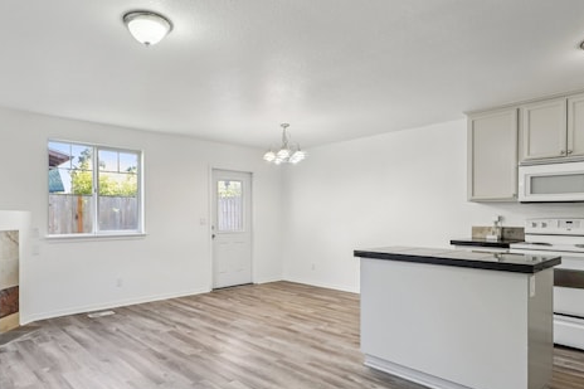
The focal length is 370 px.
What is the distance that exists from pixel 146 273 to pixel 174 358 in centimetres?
251

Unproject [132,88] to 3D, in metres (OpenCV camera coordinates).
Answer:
(-1.64, -1.08, 3.82)

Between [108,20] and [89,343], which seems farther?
[89,343]

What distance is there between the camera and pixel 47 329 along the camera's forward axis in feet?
13.3

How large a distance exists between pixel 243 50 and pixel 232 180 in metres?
4.04

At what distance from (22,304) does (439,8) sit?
17.1 ft

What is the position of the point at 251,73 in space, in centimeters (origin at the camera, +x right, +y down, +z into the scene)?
(-38, -110, 348)

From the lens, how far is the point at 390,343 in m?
2.97

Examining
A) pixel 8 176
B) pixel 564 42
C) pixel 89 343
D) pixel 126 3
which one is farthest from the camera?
pixel 8 176

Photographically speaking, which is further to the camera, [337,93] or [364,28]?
[337,93]

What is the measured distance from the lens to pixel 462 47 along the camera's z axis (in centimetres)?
305

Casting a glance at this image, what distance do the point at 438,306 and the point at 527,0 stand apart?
6.67ft

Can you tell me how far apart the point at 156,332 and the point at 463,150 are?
4.51 metres

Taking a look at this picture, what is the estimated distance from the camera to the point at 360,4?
7.94ft

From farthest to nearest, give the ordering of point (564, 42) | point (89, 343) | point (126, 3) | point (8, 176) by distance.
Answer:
1. point (8, 176)
2. point (89, 343)
3. point (564, 42)
4. point (126, 3)

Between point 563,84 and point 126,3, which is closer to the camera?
point 126,3

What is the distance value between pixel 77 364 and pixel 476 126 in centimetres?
502

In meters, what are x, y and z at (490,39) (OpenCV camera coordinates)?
(1.46, -1.14, 2.94)

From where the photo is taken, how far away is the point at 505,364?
2410 mm

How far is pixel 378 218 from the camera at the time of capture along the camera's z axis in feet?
19.9

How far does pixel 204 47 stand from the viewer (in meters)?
2.94

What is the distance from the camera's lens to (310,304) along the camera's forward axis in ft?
17.8

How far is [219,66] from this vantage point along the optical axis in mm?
3298
